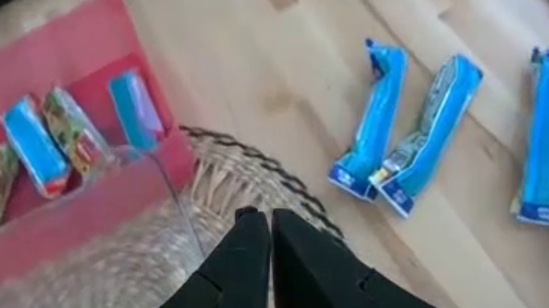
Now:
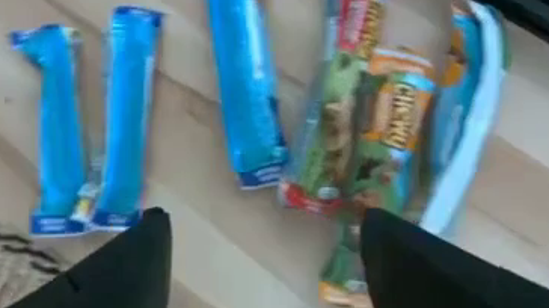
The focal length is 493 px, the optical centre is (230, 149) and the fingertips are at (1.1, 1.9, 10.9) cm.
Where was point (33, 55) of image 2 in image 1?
[381, 59]
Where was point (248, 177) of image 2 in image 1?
[530, 210]
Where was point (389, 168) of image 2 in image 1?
out of view
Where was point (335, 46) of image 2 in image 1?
out of view
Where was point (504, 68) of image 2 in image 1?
out of view
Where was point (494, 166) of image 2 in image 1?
out of view
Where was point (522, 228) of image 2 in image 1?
out of view
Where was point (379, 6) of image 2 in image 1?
out of view
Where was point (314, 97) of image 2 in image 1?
out of view
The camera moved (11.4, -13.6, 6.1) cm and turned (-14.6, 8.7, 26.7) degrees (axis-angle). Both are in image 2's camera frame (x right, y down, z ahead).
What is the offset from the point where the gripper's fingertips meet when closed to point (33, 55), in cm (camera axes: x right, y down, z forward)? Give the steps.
In image 1: (381, 59)
Lens distortion: small
Corrected for the turn = (381, 59) rotated by (14.6, -8.7, -26.7) degrees = (225, -119)
Shift in x = 225 - 33 = 192 px
Pixels from centre = 225 - 230 = -5 px
Depth = (focal length * move right - pixels from centre * move ahead) / shift = (493 * 11.4 - (-5) * 6.1) / 192 = (5620.2 - (-30.5)) / 192 = 5650.7 / 192 = 29.4 cm
Right of the camera = (x - centre x) * depth / focal length = (33 - 230) * 29.4 / 493 = -11.7 cm
Down from the camera = (y - centre y) * depth / focal length = (55 - 149) * 29.4 / 493 = -5.6 cm
From the fingertips = (right, down, depth) - fingertips = (-11.7, -5.6, 29.4) - (1.1, 1.9, 10.9) = (-12.8, -7.5, 18.5) cm
Would the fingertips close on that exact spot? no
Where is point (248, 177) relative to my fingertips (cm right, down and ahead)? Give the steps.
In image 1: (530, 210)
Lens distortion: small
Corrected for the turn = (530, 210) rotated by (14.6, -8.7, -26.7) degrees = (413, -31)
Shift in y = -31 - 177 = -208 px
Pixels from centre = -31 - 149 = -180 px
Depth = (focal length * move down - pixels from centre * move ahead) / shift = (493 * (-13.6) - (-180) * 6.1) / (-208) = (-6704.8 - (-1098)) / (-208) = -5606.8 / (-208) = 27.0 cm
Right of the camera = (x - centre x) * depth / focal length = (248 - 230) * 27.0 / 493 = 1.0 cm
Down from the camera = (y - centre y) * depth / focal length = (177 - 149) * 27.0 / 493 = 1.5 cm
From the fingertips = (right, down, depth) - fingertips = (1.0, 1.5, 27.0) - (1.1, 1.9, 10.9) = (-0.1, -0.4, 16.1) cm
Would the fingertips close on that exact spot? no
